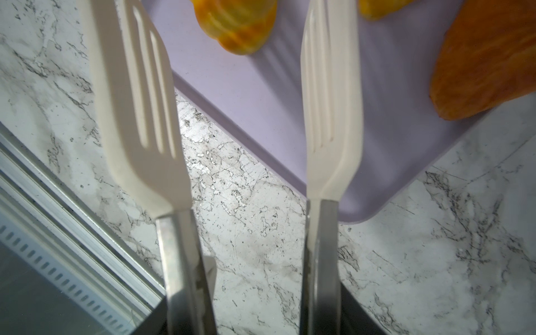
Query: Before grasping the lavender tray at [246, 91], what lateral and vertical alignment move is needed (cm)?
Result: Left: 1.0 centimeters, up: 6.4 centimeters
